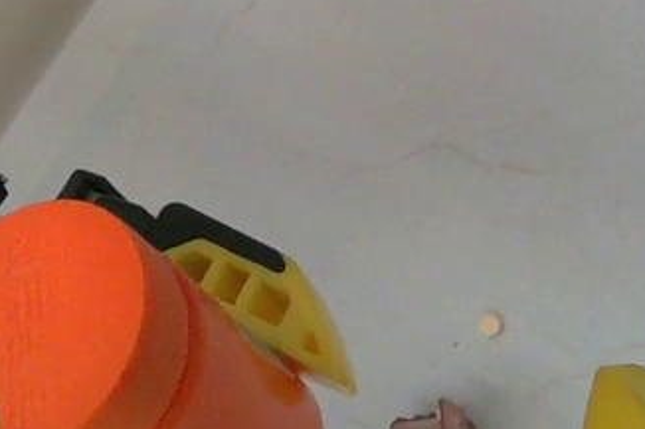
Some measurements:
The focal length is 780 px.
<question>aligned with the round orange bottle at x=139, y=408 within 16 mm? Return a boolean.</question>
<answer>False</answer>
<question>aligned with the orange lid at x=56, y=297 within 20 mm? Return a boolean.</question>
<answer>False</answer>
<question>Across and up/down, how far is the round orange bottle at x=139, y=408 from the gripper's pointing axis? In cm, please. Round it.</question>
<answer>2 to the left / 3 down</answer>
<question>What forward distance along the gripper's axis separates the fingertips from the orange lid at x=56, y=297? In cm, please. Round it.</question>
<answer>4</answer>
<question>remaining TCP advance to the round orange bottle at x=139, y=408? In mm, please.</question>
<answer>24</answer>
